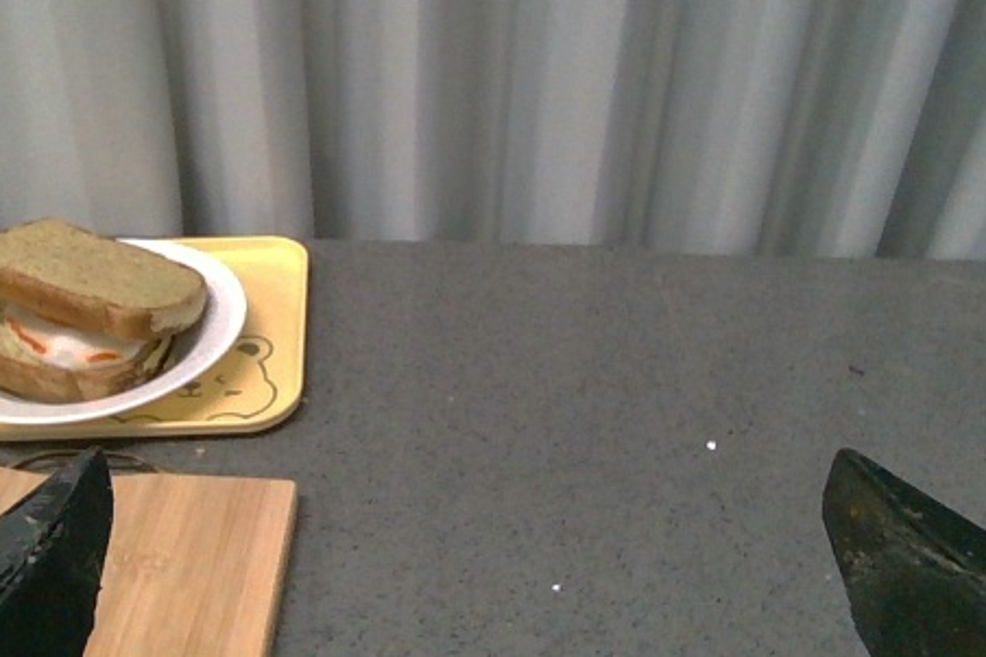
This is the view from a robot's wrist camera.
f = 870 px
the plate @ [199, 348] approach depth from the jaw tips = 0.36 meters
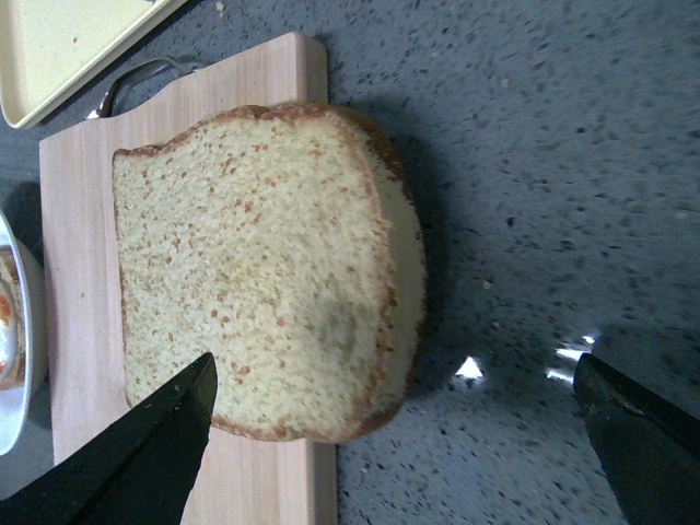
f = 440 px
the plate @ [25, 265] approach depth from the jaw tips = 0.16 meters
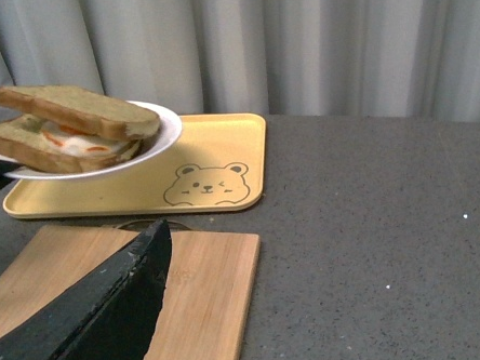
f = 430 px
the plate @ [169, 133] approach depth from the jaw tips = 0.35 meters
